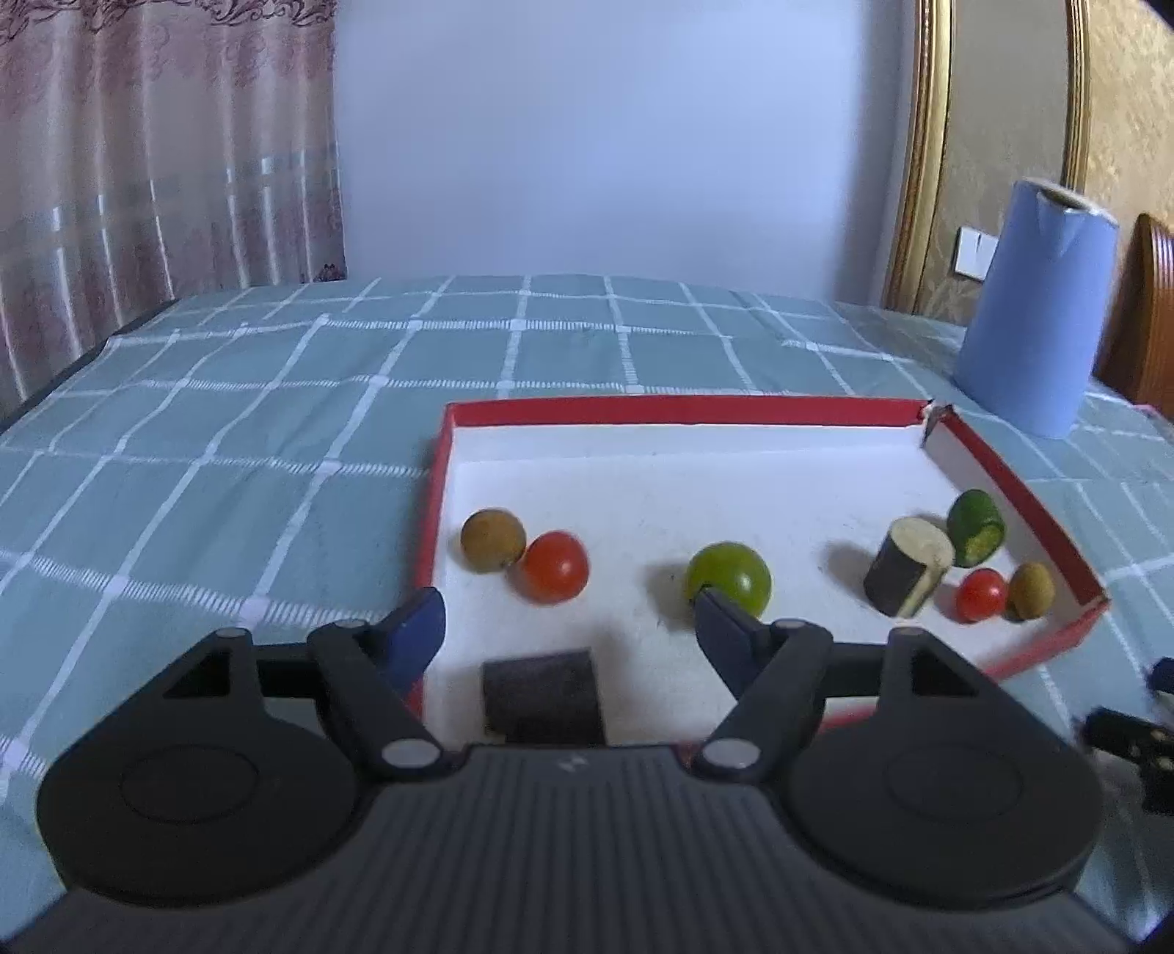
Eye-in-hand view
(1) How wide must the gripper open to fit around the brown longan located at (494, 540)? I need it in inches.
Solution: Best guess: 1.0 in.
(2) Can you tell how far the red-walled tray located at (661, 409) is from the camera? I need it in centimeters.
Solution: Somewhere near 28.9 cm.
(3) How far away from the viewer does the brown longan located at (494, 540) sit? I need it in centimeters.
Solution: 20.9 cm, roughly.
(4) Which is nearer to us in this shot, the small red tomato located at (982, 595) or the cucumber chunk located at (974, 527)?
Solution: Going with the small red tomato.
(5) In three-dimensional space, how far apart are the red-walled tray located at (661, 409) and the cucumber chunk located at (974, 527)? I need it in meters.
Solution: About 0.180 m, straight-line.
